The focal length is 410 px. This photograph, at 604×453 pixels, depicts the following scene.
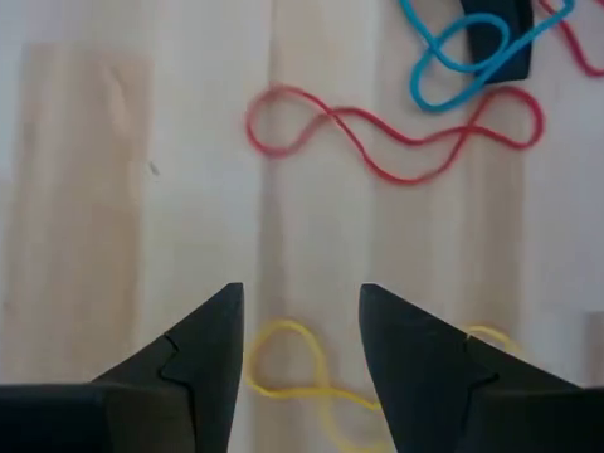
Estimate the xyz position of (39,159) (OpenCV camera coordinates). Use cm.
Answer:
(-8.9, -2.3, 13.0)

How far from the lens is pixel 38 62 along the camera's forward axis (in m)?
0.13

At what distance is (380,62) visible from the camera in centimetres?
17.5

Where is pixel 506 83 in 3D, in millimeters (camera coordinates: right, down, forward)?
(93, -66, 195)

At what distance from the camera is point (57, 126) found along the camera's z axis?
0.13 metres

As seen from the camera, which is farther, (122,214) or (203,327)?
(122,214)

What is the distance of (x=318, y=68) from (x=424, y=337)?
12.4cm

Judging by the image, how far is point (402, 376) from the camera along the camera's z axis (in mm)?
82

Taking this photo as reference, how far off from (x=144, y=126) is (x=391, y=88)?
103 mm

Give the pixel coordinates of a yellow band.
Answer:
(288, 365)

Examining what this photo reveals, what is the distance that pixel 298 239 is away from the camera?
0.526 ft

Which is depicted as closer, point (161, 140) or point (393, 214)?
point (161, 140)

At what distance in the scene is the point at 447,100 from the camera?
0.18 meters

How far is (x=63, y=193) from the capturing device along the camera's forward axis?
0.13 m

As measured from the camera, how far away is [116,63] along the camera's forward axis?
0.14m

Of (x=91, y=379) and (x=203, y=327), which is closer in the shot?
(x=203, y=327)

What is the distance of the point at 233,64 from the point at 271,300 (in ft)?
0.30

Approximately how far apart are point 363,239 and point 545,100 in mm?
117
